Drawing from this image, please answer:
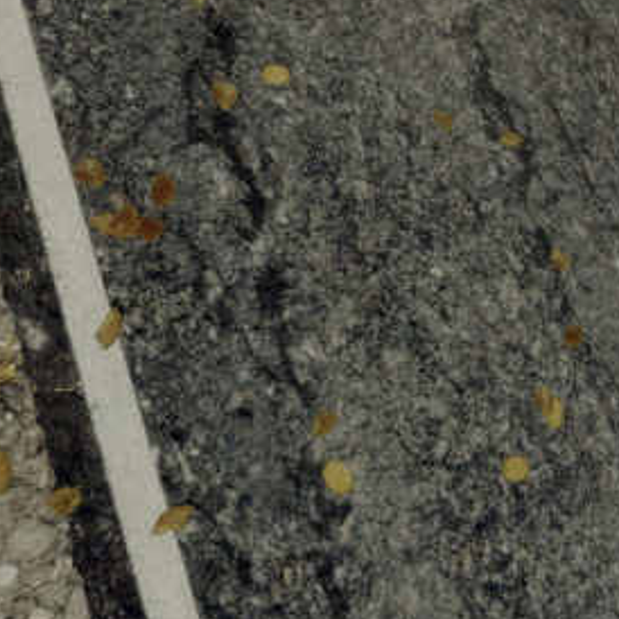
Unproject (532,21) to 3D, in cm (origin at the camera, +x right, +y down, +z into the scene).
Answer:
(146, -189, 436)

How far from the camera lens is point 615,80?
4.54 metres

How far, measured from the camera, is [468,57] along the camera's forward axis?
408cm

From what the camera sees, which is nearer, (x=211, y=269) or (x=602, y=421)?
(x=211, y=269)

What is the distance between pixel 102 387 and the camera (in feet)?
10.2

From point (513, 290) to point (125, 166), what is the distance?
2.06 m

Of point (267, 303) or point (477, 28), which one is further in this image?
point (477, 28)

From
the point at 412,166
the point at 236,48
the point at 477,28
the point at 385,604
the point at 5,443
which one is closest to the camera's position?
the point at 5,443

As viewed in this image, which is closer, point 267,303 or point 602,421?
point 267,303

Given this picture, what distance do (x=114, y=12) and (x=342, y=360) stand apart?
196 centimetres

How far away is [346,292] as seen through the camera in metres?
3.52

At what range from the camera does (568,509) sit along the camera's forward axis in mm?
3715

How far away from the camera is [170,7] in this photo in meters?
3.48

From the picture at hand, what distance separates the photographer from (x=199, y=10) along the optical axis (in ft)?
11.6

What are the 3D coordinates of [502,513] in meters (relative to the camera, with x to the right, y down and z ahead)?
(0.93, 0.92, 3.59)

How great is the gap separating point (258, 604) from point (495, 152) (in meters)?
2.49

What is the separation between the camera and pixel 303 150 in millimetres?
3582

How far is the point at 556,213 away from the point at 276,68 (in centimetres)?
183

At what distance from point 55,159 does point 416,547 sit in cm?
228

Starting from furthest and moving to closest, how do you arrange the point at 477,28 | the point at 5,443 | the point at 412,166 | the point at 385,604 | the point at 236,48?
1. the point at 477,28
2. the point at 412,166
3. the point at 236,48
4. the point at 385,604
5. the point at 5,443

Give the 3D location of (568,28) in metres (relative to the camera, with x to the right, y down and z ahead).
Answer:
(1.76, -1.90, 4.48)

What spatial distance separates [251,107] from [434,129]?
41.2 inches

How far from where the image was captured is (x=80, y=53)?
10.8 ft
